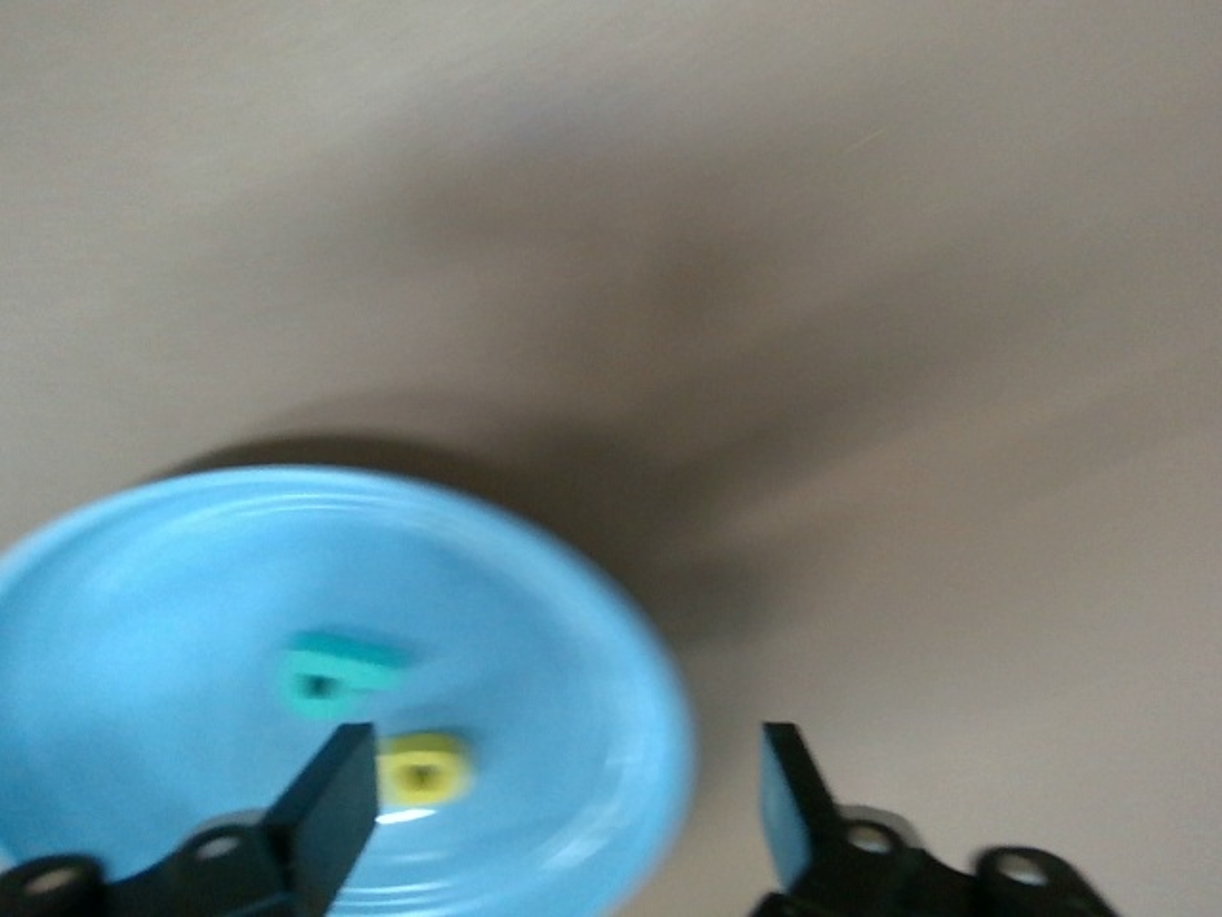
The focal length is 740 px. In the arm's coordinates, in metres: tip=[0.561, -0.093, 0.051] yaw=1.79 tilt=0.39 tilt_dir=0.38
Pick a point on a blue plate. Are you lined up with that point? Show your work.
Blue plate: pixel (155, 610)
Where the gripper would land: (567, 625)
Error right in the picture ≈ -0.111 m
Error up in the picture ≈ 0.007 m
Picture right, in the arm's axes = (cos(yaw), sin(yaw)) = (cos(1.79), sin(1.79)) = (-0.217, 0.976)
Picture up, in the arm's axes = (-sin(yaw), cos(yaw)) = (-0.976, -0.217)
Move = error right × picture right + error up × picture up = -0.111 × (-0.217, 0.976) + 0.007 × (-0.976, -0.217) = (0.017, -0.110) m
Goal = tip + move = (0.561, -0.093) + (0.017, -0.110) = (0.578, -0.203) m
Distance to move = √(0.017² + (-0.110)²) = 0.111 m
Lined up (within 0.02 m)? 0.111 ≥ 0.02, so no
